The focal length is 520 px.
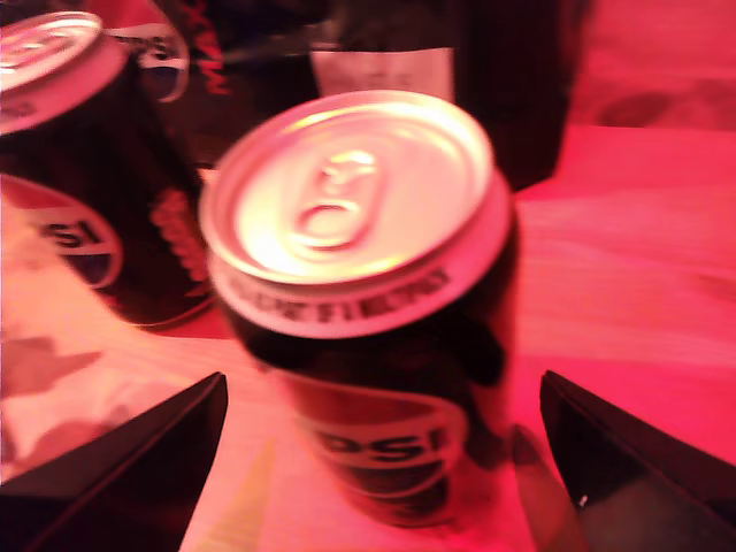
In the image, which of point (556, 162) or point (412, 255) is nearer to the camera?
point (412, 255)

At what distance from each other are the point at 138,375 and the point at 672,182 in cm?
25.2

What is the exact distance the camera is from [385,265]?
78mm

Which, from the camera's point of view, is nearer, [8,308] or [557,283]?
[557,283]

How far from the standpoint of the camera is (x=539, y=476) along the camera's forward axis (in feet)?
0.545

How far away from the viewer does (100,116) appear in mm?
169

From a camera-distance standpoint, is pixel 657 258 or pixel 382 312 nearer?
pixel 382 312

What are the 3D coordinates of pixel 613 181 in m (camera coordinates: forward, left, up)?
(0.247, -0.112, 0.046)

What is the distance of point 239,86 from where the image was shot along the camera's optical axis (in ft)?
0.836

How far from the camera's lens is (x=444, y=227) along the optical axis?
83 millimetres

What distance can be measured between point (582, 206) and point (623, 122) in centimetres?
6.8

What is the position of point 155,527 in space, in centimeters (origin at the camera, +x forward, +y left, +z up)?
(9.8, 4.1, -4.7)

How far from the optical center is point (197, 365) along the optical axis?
0.721 feet

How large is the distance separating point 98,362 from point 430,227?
0.201m

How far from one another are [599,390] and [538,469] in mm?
37

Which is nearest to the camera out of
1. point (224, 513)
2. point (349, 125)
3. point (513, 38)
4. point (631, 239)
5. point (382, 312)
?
point (382, 312)

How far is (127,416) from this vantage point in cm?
20.9

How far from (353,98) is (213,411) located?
7.6 cm

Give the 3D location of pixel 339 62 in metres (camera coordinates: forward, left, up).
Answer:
(0.226, 0.015, 0.094)

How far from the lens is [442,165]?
0.093 metres

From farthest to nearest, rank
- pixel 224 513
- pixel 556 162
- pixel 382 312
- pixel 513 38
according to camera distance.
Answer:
pixel 556 162
pixel 513 38
pixel 224 513
pixel 382 312

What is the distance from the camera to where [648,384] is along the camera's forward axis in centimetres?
18.0

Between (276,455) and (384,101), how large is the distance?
13.3 cm
